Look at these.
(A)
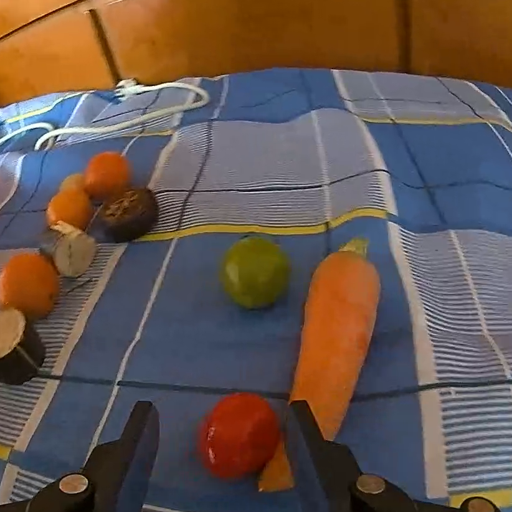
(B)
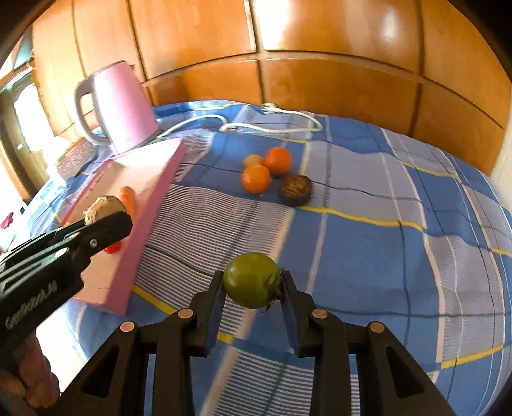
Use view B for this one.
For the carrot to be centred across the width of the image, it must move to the right.
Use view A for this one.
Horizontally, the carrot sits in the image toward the right.
